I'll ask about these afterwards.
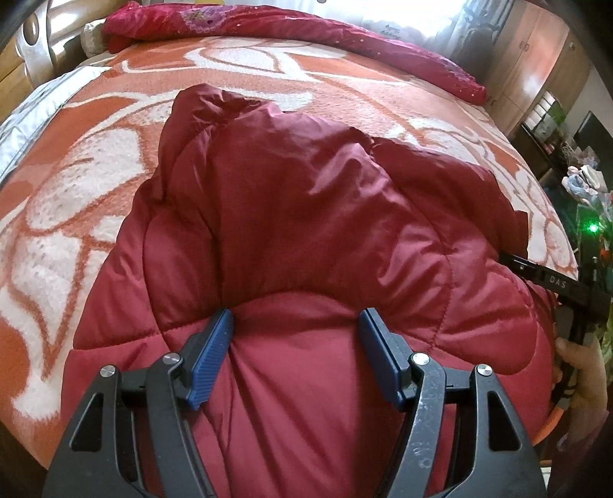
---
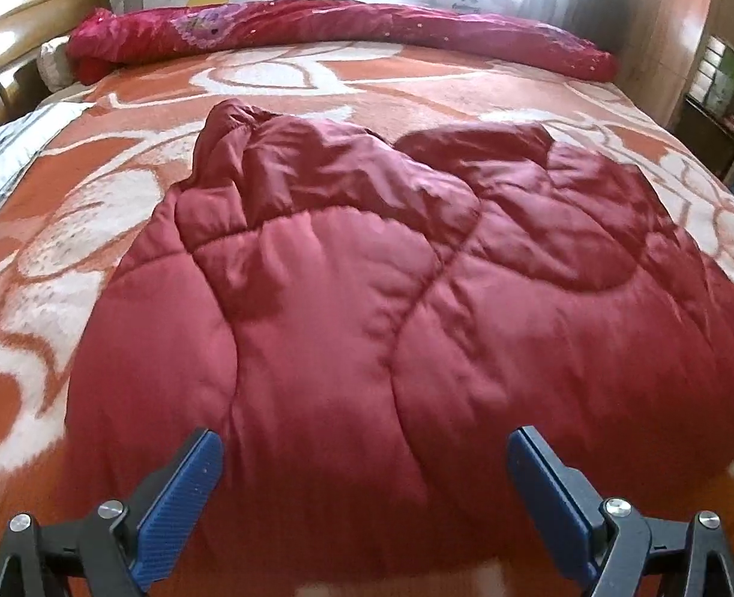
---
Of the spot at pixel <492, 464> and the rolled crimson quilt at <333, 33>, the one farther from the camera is the rolled crimson quilt at <333, 33>.
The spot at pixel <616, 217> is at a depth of 21 centimetres.
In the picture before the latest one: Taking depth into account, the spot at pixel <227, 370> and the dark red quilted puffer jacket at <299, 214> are 8 centimetres apart.
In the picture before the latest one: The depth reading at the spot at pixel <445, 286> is 12 centimetres.
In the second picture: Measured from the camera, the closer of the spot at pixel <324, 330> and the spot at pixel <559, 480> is the spot at pixel <559, 480>.
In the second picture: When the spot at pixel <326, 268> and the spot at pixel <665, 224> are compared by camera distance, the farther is the spot at pixel <665, 224>.
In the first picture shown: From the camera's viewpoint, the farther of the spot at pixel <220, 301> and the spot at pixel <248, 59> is the spot at pixel <248, 59>.
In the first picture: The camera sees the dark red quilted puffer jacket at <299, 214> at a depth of 12 centimetres.
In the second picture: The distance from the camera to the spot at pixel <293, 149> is 23 centimetres.
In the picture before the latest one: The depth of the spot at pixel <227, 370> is 10 centimetres.
